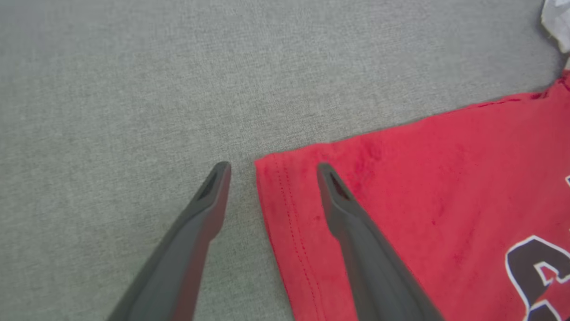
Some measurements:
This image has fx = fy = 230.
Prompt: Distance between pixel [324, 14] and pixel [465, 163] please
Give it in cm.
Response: 14.6 centimeters

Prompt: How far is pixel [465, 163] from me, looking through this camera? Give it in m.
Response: 0.153 meters

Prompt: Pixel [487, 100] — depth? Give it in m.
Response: 0.162 meters

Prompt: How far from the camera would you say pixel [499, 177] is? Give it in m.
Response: 0.153 meters

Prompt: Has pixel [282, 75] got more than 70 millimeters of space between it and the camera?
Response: yes

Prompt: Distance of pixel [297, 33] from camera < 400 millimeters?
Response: yes

